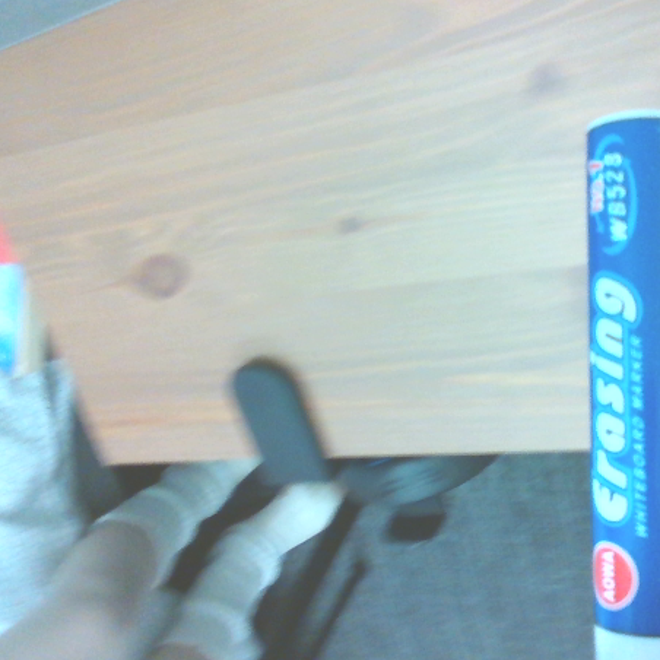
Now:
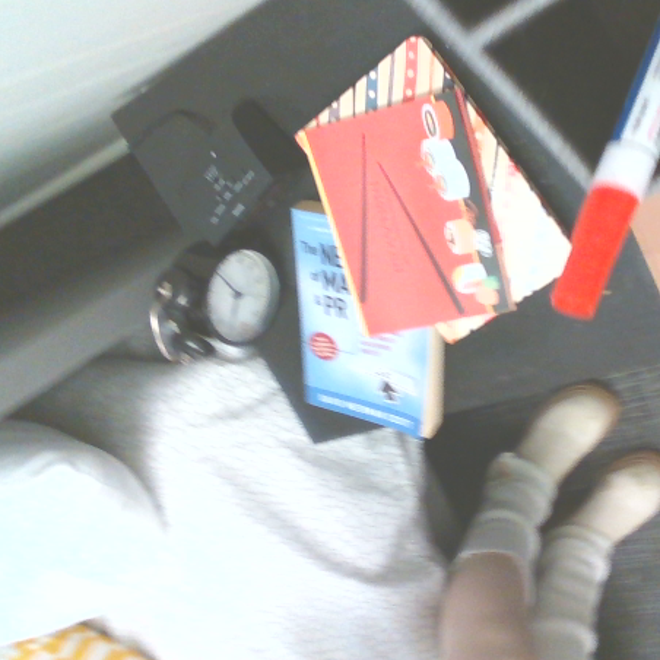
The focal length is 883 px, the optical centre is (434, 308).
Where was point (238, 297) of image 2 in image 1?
out of view
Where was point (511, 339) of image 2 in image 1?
hidden
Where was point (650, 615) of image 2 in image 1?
[314, 629]
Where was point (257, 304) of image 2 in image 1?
out of view
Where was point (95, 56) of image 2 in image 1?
out of view
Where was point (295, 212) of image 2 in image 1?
out of view
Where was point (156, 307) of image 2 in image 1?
out of view
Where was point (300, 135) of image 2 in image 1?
out of view
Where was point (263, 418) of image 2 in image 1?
out of view
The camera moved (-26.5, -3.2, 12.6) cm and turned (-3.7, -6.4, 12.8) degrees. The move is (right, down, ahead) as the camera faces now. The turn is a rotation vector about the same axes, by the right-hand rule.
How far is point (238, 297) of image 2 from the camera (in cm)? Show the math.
Match in image 1: out of view, so can't triangulate
Depth by eye ~ 78.8 cm
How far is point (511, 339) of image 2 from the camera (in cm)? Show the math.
Match in image 1: hidden, so can't triangulate
Depth by eye ~ 73.0 cm
